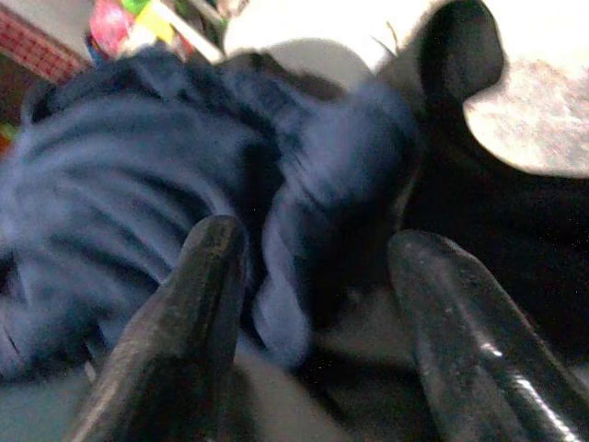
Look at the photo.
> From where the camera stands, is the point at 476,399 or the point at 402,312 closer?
The point at 476,399.
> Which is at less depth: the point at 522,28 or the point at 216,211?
The point at 216,211.
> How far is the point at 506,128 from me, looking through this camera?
72 cm.
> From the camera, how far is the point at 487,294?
7 cm.
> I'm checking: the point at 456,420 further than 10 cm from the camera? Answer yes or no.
No.
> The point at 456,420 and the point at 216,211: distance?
10 cm.
